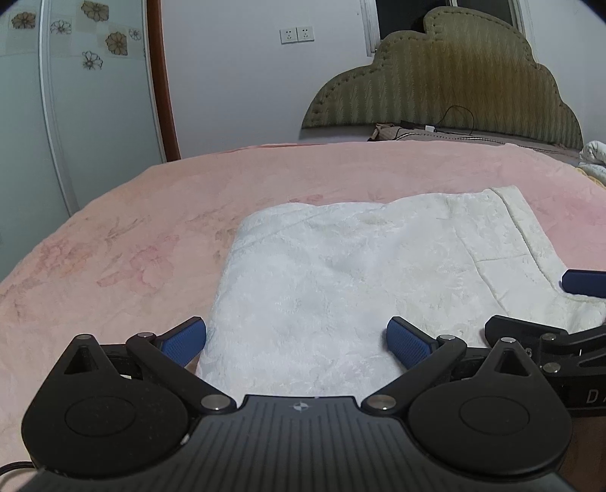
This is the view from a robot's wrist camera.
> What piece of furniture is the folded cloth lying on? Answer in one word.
Bed
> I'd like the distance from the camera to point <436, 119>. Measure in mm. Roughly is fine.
1279 mm
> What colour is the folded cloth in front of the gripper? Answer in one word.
White
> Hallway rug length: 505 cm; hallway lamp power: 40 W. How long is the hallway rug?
The hallway rug is 505 cm long.
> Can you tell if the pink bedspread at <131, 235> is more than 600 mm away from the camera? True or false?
false
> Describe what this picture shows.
A black robot gripper with blue finger pads is in front of a folded white cloth on a bed with a pink cover, with a padded headboard and a sliding-door wardrobe in the background.
